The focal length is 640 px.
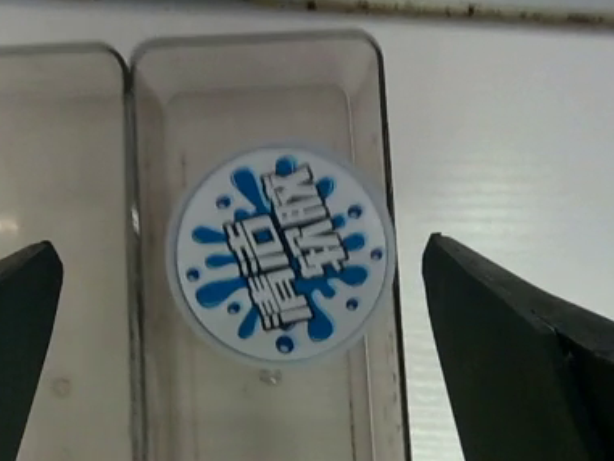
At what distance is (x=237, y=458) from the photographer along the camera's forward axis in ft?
0.810

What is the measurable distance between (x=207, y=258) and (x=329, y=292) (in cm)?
3.5

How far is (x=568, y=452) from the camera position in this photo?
8.5cm

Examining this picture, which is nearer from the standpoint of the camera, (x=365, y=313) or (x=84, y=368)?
(x=365, y=313)

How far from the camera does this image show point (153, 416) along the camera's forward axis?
24.4 cm

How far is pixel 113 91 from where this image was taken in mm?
246

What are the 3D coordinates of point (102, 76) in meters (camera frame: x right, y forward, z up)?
(-0.082, 0.245, 0.061)

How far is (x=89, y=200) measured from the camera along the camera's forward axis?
0.245 meters

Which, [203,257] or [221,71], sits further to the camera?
[221,71]

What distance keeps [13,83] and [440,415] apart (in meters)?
0.211

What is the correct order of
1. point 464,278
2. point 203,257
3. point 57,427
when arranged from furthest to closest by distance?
point 57,427 → point 203,257 → point 464,278

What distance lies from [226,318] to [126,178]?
9.6 cm

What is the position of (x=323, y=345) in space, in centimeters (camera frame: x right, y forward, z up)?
(0.4, 17.9, -3.1)

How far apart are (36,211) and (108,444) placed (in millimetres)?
93

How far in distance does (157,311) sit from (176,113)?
78mm

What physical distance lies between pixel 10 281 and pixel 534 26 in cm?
23.4

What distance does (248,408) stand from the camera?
0.248 metres

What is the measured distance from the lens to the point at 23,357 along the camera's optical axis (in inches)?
4.95

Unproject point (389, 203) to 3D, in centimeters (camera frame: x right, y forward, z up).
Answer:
(3.2, 25.8, 1.1)

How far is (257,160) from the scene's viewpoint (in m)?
0.181

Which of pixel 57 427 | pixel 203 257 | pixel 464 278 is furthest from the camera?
pixel 57 427

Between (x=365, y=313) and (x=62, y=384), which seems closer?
(x=365, y=313)

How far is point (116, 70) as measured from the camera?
0.801 feet
